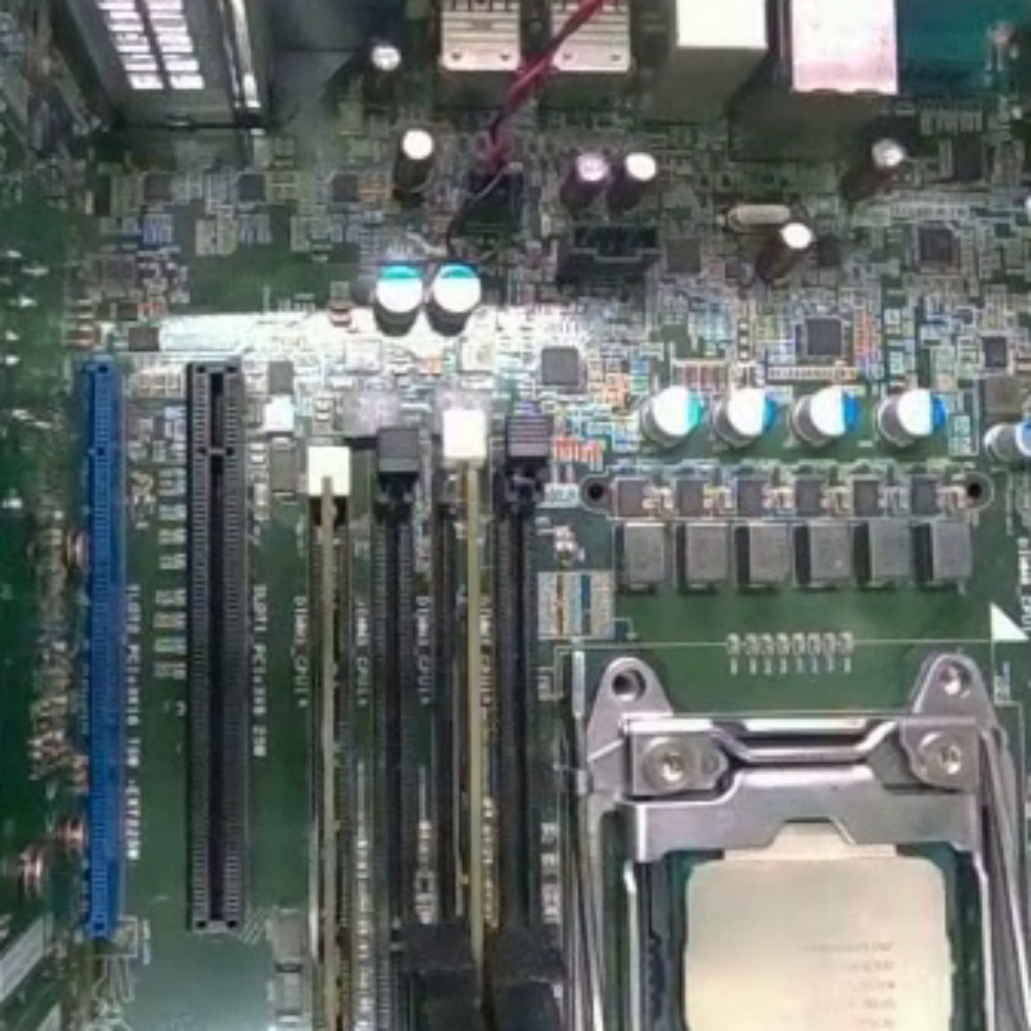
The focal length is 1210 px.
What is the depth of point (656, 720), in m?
0.197
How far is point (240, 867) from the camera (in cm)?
19.4
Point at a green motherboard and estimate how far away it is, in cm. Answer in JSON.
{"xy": [778, 377], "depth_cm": 20.6}
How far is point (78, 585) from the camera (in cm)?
17.9
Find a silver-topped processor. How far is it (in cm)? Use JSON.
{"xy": [824, 962], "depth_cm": 19.2}
